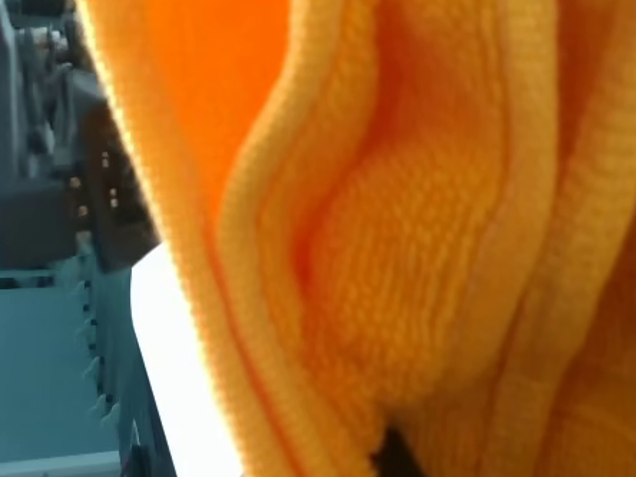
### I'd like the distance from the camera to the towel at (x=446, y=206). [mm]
about 101 millimetres

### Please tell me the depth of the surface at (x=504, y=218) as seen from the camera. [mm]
about 100 millimetres

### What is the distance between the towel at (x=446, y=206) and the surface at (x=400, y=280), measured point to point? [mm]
about 10 millimetres

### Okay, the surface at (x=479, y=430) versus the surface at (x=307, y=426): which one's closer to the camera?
the surface at (x=307, y=426)

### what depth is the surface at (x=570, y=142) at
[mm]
about 103 millimetres

